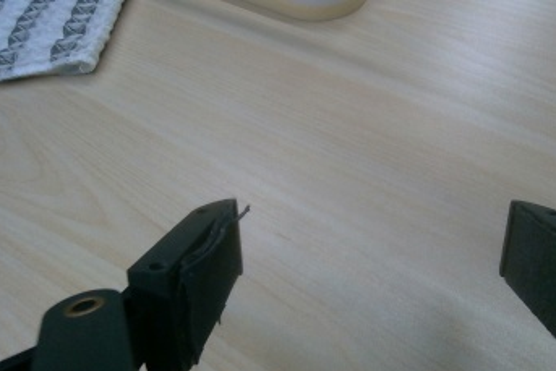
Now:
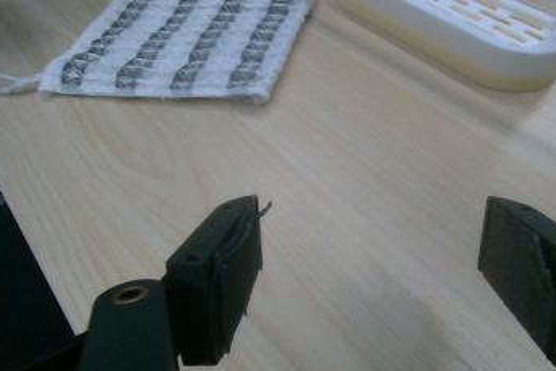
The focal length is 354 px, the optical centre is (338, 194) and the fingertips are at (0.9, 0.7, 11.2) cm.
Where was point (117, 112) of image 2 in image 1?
out of view
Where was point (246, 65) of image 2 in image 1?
[68, 37]
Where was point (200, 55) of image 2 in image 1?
[20, 37]
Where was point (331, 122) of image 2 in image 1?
[160, 75]
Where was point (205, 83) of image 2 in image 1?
[26, 61]
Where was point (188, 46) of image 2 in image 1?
[6, 30]
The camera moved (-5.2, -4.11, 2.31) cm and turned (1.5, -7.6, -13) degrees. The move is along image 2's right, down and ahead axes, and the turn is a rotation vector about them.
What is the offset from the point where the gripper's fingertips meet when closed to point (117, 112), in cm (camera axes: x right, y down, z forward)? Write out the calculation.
In image 1: out of view, so can't triangulate
Estimated depth ≈ 19.4 cm
Right of the camera = (x - centre x) × depth / focal length = (117 - 338) × 19.4 / 354 = -12.1 cm
Down from the camera = (y - centre y) × depth / focal length = (112 - 194) × 19.4 / 354 = -4.5 cm
Offset = (right, down, depth) - fingertips = (-12.1, -4.5, 19.4) - (0.9, 0.7, 11.2) = (-13.0, -5.2, 8.2) cm
If I closed now, would that point be between the fingertips? no
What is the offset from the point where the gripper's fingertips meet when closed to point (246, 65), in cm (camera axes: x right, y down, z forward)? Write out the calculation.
In image 1: (68, 37)
Lens distortion: small
Corrected for the turn = (68, 37) rotated by (-1.5, 7.6, 13) degrees = (174, 13)
Shift in x = 174 - 246 = -72 px
Pixels from centre = 174 - 338 = -164 px
Depth = (focal length × move right - pixels from centre × move ahead) / shift = (354 × (-5.2) - (-164) × 2.31) / (-72) = (-1840.8 - (-378.84)) / (-72) = -1461.96 / (-72) = 20.3 cm
Right of the camera = (x - centre x) × depth / focal length = (246 - 338) × 20.3 / 354 = -5.3 cm
Down from the camera = (y - centre y) × depth / focal length = (65 - 194) × 20.3 / 354 = -7.4 cm
Offset = (right, down, depth) - fingertips = (-5.3, -7.4, 20.3) - (0.9, 0.7, 11.2) = (-6.2, -8.1, 9.1) cm
If I closed now, would that point be between the fingertips? no
